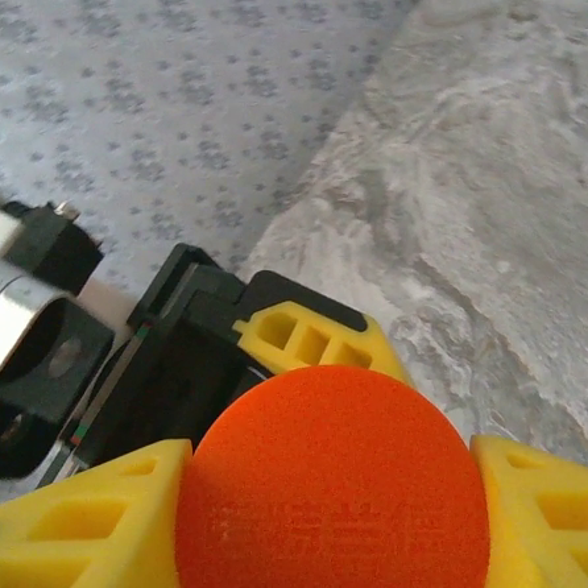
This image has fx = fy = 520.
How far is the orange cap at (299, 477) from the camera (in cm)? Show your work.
Real size ≈ 4.5 cm
Opposite edges: (183, 477), (480, 477)
Apparent size = 480 - 183 = 297 px
Distance from the camera = focal length × real size / apparent size = 520 × 4.5 / 297 = 7.9 cm
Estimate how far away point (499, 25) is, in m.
0.520
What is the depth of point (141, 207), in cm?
67.8
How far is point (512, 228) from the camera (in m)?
0.401
